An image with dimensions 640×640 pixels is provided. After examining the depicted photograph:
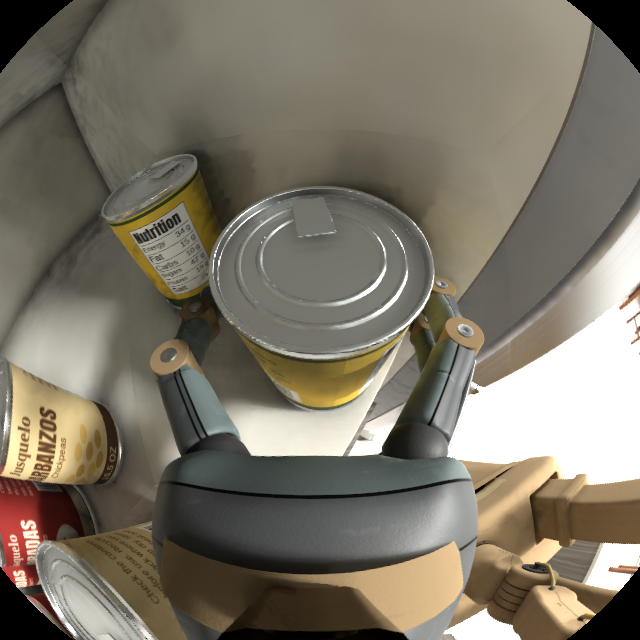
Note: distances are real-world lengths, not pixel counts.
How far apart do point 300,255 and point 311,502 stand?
0.070 meters

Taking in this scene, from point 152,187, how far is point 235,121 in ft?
0.225

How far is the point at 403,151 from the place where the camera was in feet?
0.270

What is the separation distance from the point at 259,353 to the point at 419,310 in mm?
50

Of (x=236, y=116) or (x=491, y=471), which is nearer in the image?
(x=236, y=116)

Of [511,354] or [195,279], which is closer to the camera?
[195,279]

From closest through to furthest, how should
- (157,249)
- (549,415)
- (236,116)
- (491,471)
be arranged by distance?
(236,116), (157,249), (491,471), (549,415)

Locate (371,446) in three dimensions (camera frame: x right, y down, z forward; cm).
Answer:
(28.1, 69.0, 118.6)

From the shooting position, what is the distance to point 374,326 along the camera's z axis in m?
0.066

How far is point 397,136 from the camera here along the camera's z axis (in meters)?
0.078

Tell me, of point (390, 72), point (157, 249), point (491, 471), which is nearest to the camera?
point (390, 72)

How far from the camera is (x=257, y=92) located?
84 mm

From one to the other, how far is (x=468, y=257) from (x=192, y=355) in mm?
133

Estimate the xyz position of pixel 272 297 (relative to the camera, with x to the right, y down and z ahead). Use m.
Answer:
(-0.014, -0.007, 0.071)

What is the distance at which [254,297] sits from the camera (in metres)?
0.072

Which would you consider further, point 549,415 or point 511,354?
point 549,415

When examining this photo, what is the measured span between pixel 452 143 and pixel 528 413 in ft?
6.413

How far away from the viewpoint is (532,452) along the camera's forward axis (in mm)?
1046

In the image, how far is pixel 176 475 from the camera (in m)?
0.036

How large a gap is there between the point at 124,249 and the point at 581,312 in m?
0.521

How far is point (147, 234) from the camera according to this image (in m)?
0.118

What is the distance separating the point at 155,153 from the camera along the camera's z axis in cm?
16.0

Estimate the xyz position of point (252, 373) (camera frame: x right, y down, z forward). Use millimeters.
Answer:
(-49, 39, 168)
